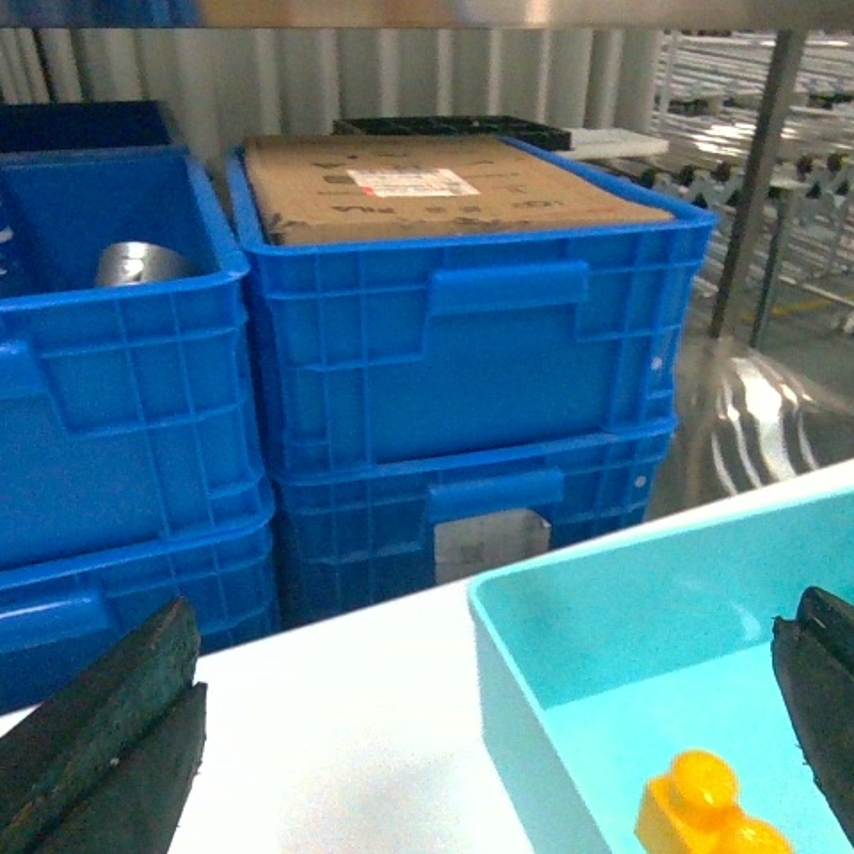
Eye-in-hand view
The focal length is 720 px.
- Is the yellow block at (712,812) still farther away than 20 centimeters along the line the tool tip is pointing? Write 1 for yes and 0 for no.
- 0
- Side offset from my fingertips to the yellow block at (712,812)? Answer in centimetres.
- Right: 10.0 centimeters.
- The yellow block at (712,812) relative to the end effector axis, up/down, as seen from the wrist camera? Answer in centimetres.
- Down: 19.7 centimeters.
